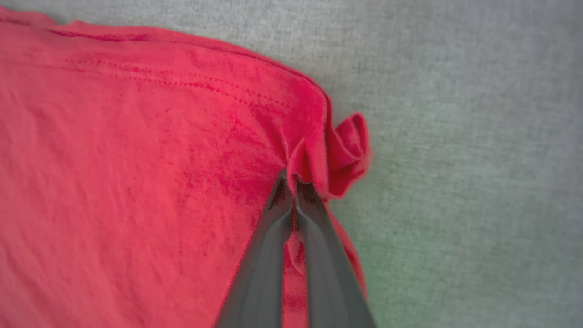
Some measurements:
Q: How much distance separates the camera from pixel (514, 12) (inches)? Digits only.
A: 3.0
Q: Give the depth of pixel (110, 164) relative to the camera. Report lengths in inches. Digits only.
A: 5.1
Q: Taking depth into account, what's the distance between pixel (110, 164) and pixel (514, 12) (inches)? Digits only.
A: 8.1
